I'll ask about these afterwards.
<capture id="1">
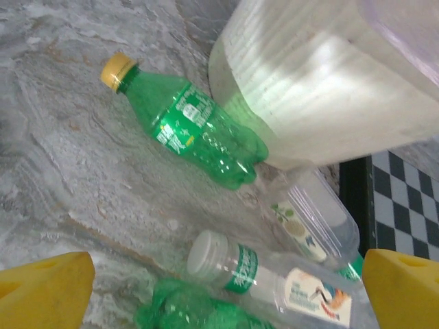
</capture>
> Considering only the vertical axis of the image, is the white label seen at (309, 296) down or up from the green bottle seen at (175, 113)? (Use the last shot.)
down
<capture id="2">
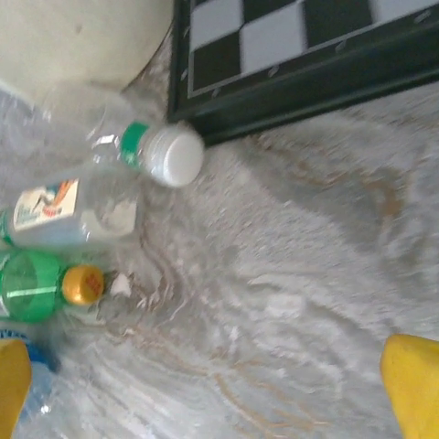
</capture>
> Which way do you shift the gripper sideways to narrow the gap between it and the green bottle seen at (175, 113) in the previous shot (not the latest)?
left
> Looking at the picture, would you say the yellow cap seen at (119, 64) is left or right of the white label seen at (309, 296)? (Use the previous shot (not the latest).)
left
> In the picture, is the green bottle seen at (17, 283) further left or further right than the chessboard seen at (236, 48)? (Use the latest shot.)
left
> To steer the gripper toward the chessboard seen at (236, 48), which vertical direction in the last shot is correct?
up
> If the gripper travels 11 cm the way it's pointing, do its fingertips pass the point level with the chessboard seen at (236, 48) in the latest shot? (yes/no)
no
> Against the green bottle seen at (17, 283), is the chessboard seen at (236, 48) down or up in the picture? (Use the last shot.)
up
